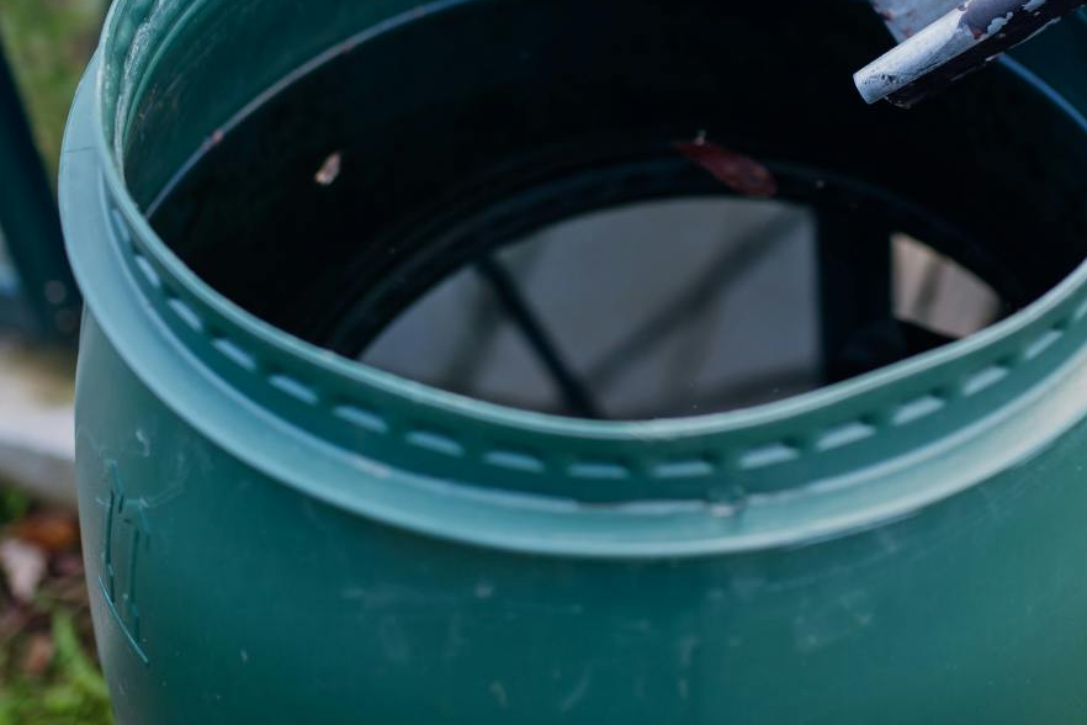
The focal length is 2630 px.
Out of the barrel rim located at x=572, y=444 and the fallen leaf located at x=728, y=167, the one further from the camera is the fallen leaf.
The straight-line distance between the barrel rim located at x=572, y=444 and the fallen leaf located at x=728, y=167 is 0.426 m.
